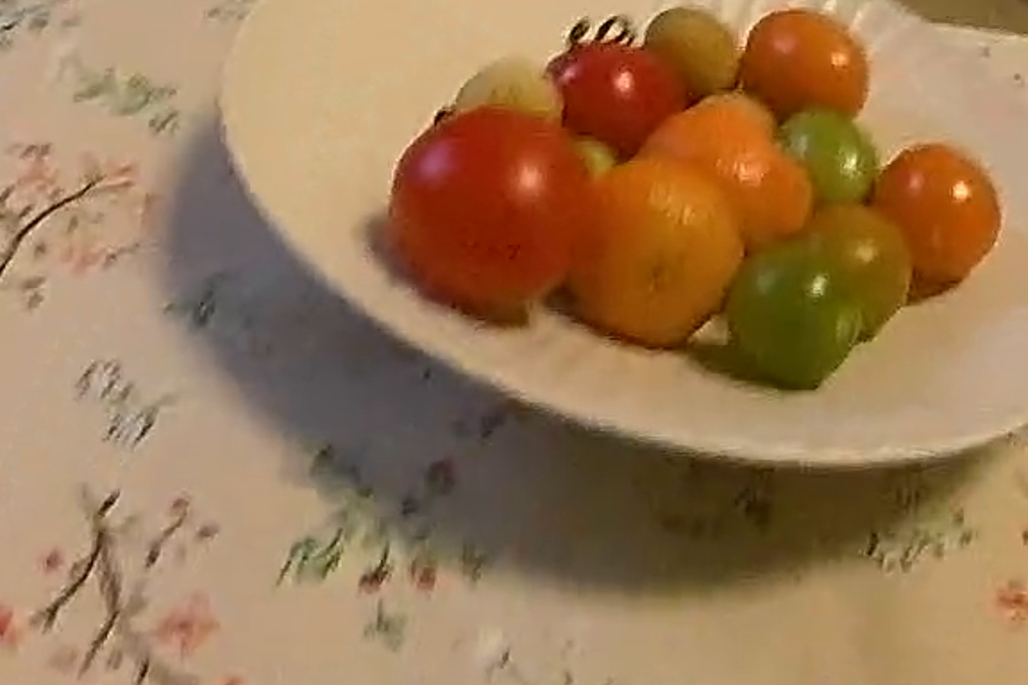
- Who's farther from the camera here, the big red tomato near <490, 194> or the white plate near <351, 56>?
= white plate
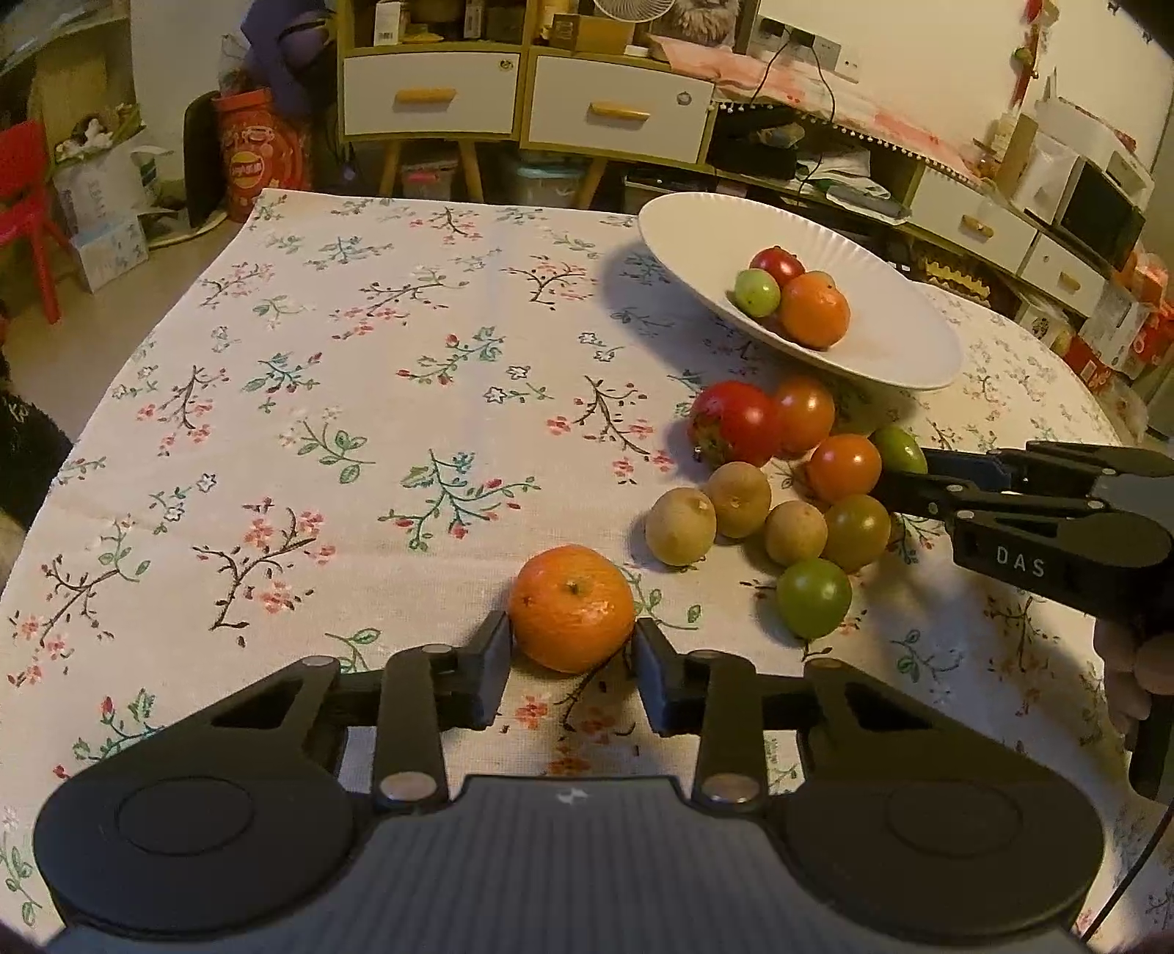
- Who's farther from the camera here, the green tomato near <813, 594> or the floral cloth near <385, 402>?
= floral cloth
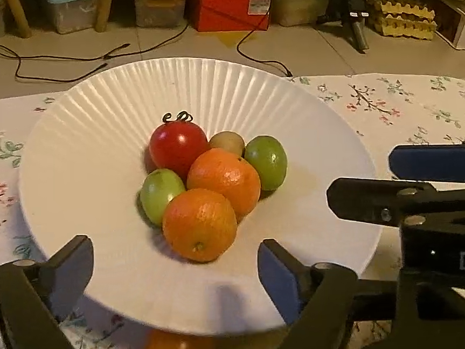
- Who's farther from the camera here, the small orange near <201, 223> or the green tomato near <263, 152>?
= green tomato
